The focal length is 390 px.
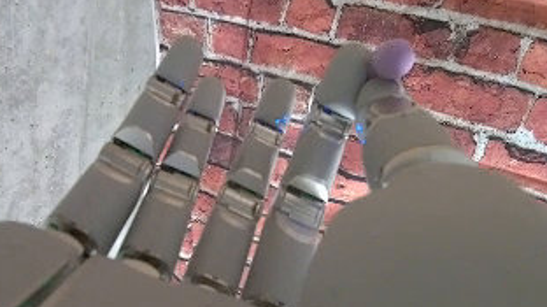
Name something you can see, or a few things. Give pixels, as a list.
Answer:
- small purple foam earplug [393,57]

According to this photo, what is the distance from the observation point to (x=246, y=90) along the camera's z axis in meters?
0.785

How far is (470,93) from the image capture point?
66.3 cm

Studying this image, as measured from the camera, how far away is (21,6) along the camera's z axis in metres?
0.484

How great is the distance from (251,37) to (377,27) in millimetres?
225

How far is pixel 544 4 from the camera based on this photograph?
653 mm

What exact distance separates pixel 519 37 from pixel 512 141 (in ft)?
0.471

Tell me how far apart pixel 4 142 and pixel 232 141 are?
422 millimetres

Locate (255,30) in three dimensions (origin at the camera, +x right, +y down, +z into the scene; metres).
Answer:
(-0.039, -0.209, 0.757)

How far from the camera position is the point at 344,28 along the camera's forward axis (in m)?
0.709

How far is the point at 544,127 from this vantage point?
654mm

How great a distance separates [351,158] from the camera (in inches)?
29.00

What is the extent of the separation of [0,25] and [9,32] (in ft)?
0.054

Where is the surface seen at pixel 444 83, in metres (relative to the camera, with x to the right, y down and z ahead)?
(0.269, -0.099, 0.670)

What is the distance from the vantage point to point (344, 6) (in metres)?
0.710
